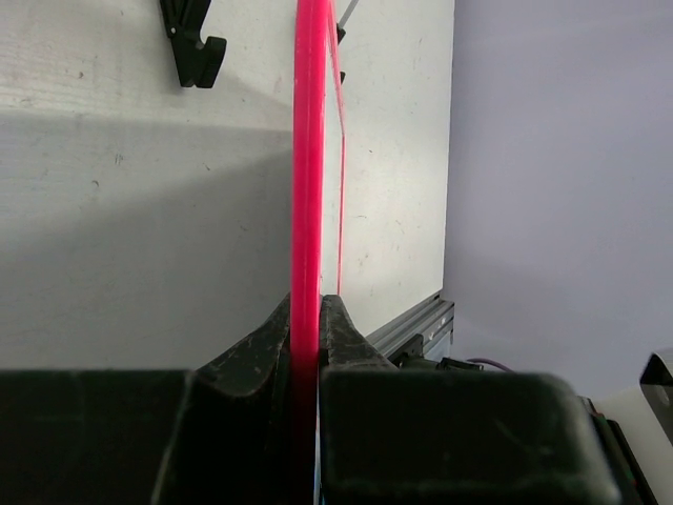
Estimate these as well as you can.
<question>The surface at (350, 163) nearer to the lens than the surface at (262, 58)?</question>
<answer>Nope</answer>
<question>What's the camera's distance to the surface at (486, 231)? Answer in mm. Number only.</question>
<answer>794</answer>
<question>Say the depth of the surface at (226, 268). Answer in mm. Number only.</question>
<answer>315</answer>
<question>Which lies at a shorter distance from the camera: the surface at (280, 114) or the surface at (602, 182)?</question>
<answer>surface at (280, 114)</answer>
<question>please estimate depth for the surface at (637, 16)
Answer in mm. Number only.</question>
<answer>636</answer>
